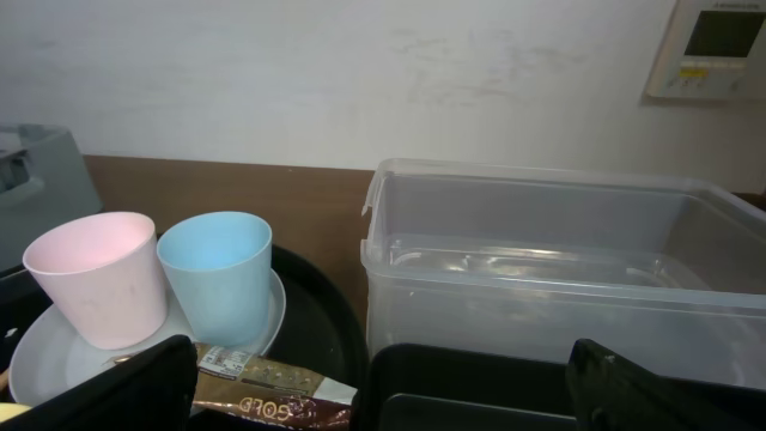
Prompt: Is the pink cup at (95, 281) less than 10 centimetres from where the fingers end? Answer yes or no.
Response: No.

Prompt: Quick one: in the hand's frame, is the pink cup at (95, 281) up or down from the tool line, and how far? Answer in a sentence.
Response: The gripper's vertical error to the pink cup at (95, 281), expressed in its own frame, is 7.2 centimetres down.

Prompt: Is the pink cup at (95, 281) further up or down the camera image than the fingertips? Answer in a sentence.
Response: The pink cup at (95, 281) is further up in the camera image.

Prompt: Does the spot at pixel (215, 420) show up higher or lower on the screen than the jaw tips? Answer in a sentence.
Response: The spot at pixel (215, 420) is lower in the camera image.

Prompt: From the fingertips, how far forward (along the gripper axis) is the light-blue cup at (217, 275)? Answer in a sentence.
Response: The fingertips would draw even with the light-blue cup at (217, 275) after a forward move of 13.7 centimetres.

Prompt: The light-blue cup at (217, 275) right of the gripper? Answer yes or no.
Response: No.

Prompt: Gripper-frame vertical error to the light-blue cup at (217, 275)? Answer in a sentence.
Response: For the arm to point straight at the light-blue cup at (217, 275), its up/down shift in the end effector's frame is 6.8 centimetres down.

